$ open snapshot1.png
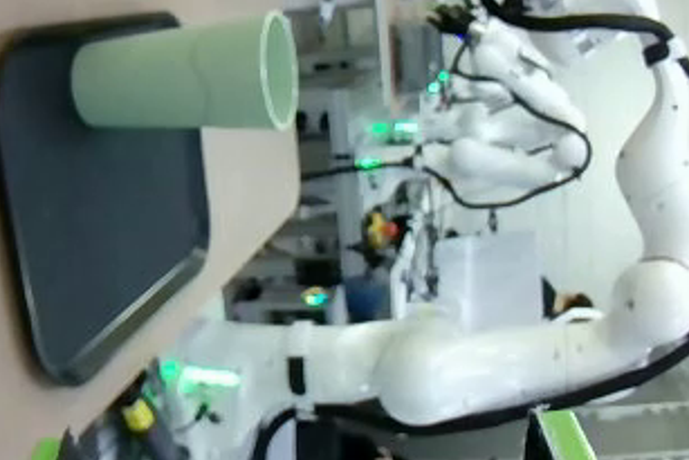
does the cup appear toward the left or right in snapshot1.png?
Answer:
Left
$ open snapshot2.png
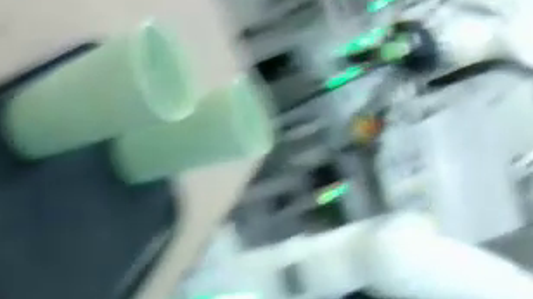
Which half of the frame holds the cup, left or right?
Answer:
Left
